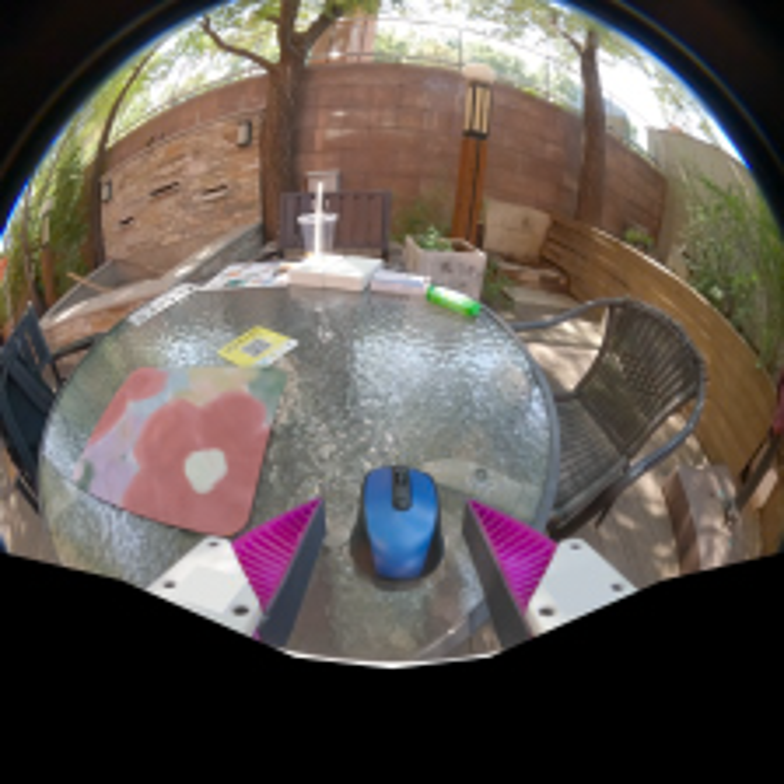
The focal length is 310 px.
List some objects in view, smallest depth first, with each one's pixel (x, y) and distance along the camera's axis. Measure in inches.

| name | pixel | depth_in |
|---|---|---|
| blue computer mouse | [397, 533] | 6.9 |
| floral mouse pad | [176, 446] | 9.5 |
| yellow card | [257, 348] | 14.6 |
| green bottle | [456, 302] | 18.8 |
| white box | [323, 271] | 20.4 |
| clear plastic cup | [306, 222] | 22.6 |
| black chair | [645, 365] | 25.3 |
| white planter box | [460, 267] | 66.4 |

